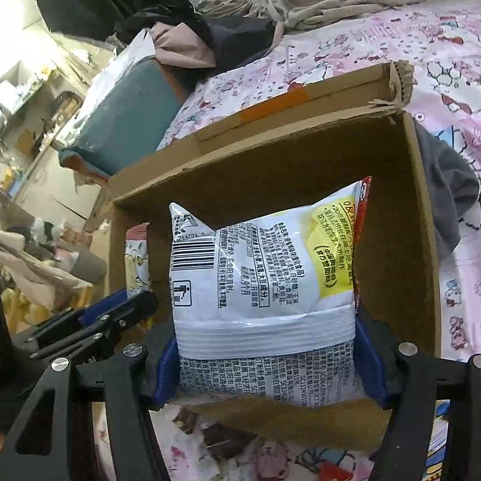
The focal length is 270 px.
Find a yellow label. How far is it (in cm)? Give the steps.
Position in the image: (331, 224)
Endpoints: (306, 245), (352, 247)
Size in pixels = √((352 − 306)² + (247 − 245)²) = 46 px
Actual size ≈ 1.7 cm
Distance = focal length × actual size / size in pixels = 270 × 1.7 / 46 = 10.0 cm
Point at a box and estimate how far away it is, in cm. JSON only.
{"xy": [290, 166], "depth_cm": 18.1}
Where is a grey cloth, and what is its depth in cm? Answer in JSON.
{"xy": [452, 181], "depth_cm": 20.0}
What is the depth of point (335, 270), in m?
0.091
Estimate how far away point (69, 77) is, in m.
1.958
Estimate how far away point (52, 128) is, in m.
1.931
